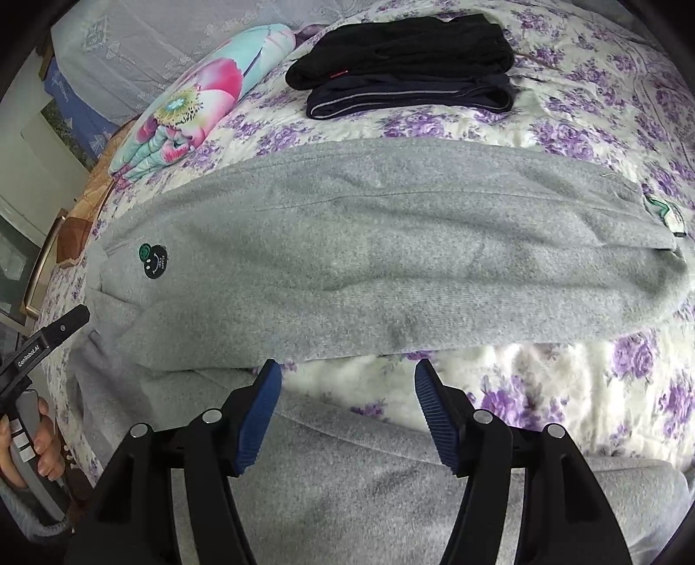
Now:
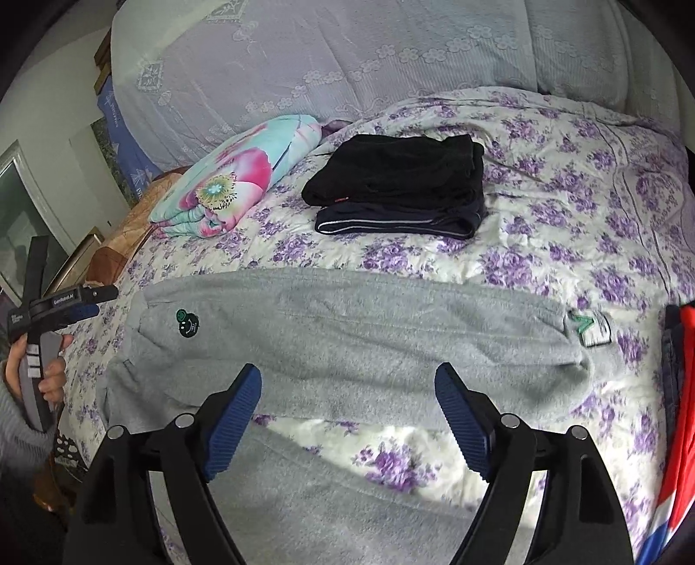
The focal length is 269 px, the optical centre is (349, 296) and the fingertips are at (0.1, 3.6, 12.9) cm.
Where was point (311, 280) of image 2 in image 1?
[316, 157]
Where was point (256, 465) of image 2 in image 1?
[278, 453]
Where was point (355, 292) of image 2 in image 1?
[389, 156]
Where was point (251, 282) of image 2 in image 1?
[230, 182]
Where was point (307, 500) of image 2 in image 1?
[377, 497]
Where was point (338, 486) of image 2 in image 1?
[431, 469]
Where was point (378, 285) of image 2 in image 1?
[419, 149]
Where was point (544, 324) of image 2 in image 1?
[631, 202]
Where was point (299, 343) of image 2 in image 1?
[314, 237]
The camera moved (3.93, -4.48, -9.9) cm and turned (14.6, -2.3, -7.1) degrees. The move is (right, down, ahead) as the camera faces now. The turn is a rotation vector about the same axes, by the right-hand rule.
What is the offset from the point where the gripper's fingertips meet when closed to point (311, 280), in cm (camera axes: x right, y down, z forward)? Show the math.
Same point in image 1: (316, 157)
Lens distortion: too large to triangulate
Estimated depth ≈ 33.2 cm
Right of the camera = (x - centre x) * depth / focal length = (311 - 349) * 33.2 / 269 = -4.7 cm
Down from the camera = (y - centre y) * depth / focal length = (280 - 296) * 33.2 / 269 = -2.0 cm
From the fingertips = (right, down, depth) - fingertips = (-4.7, -2.0, 33.2) - (0.1, 3.6, 12.9) = (-4.8, -5.6, 20.3) cm
Would the fingertips close on that exact spot? no
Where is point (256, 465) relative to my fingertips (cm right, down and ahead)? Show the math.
Same point in image 1: (278, 453)
Lens distortion: too large to triangulate
Estimated depth ≈ 20.1 cm
Right of the camera ≈ -8.6 cm
Down from the camera ≈ 15.6 cm
From the fingertips = (right, down, depth) - fingertips = (-8.6, 15.6, 20.1) - (0.1, 3.6, 12.9) = (-8.7, 12.0, 7.2) cm
Would the fingertips close on that exact spot? no
